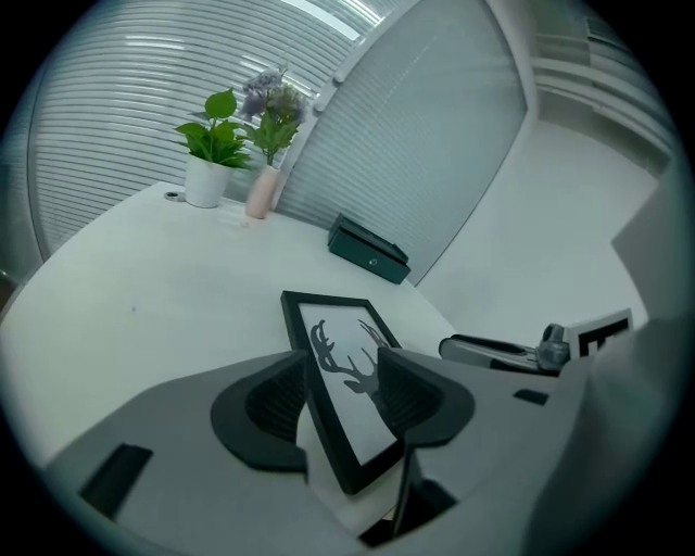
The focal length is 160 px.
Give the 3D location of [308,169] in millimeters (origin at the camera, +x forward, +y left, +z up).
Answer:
(435, 113, 317)

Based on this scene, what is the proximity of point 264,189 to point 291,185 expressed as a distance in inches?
6.00

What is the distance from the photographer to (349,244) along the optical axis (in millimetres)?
401

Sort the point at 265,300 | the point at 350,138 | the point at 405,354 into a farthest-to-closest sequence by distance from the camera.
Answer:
the point at 350,138 → the point at 265,300 → the point at 405,354

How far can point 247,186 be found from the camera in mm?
382

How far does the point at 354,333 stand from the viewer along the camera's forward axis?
0.654 feet

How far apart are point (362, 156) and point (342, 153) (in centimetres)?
7.1

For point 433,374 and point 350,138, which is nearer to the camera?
point 433,374

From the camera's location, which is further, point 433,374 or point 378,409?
point 378,409

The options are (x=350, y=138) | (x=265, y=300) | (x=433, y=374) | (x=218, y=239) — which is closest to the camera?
(x=433, y=374)

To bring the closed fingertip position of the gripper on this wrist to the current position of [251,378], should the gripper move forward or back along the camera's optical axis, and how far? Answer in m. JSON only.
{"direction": "back", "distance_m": 0.054}

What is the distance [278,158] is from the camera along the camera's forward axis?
14.78 inches

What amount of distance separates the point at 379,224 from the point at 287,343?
2.074ft

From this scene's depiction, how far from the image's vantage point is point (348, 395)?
126 millimetres

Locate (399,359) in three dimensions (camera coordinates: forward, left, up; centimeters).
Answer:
(7.8, -2.7, -4.5)

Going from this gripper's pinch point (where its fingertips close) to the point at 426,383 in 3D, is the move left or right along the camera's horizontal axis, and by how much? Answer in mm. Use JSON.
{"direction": "right", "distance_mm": 24}

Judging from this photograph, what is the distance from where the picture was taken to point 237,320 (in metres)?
0.141

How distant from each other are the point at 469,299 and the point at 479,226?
500 mm

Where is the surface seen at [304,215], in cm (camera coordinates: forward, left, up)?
(52.1, 14.1, 20.1)

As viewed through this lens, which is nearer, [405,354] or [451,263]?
[405,354]

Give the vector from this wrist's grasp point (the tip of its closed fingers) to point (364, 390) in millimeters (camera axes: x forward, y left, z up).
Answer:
(29, -9, -58)

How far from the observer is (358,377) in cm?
14.9

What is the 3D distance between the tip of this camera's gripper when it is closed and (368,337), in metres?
0.104

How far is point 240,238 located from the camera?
9.94 inches

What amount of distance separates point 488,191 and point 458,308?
33.57 inches

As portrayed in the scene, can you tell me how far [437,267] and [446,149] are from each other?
2.525ft

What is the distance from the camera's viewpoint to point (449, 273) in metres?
1.040
